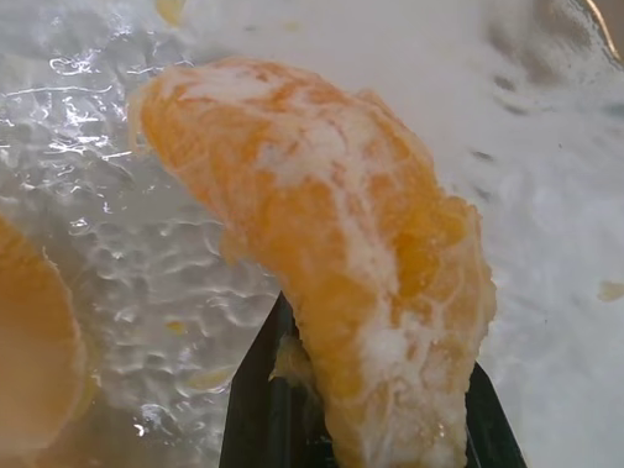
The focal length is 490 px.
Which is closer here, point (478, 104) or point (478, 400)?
point (478, 400)

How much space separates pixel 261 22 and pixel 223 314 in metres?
0.062

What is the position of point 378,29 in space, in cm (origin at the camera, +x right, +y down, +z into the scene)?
(1.3, -4.1, 9.8)

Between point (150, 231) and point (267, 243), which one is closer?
point (267, 243)

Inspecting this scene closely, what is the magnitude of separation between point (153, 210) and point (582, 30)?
9.7 centimetres

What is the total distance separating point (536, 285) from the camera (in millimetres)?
106

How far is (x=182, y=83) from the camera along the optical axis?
71mm

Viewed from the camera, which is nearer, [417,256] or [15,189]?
[417,256]

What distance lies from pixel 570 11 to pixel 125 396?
4.98 inches

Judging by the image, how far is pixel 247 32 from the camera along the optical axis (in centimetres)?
9.7

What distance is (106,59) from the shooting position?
0.098 m

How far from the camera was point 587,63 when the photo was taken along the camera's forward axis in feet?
0.333

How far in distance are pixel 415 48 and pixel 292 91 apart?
44 mm

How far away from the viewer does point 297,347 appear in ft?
0.209

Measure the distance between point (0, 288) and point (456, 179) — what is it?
3.71 inches

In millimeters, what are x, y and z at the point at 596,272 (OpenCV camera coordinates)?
(61, 8, 106)

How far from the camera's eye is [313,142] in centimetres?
6.2

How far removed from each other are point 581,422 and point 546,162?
0.187ft

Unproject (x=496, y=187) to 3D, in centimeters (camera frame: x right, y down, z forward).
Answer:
(3.8, -1.0, 10.3)

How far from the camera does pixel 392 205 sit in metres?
0.062

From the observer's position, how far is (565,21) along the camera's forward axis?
0.100 meters
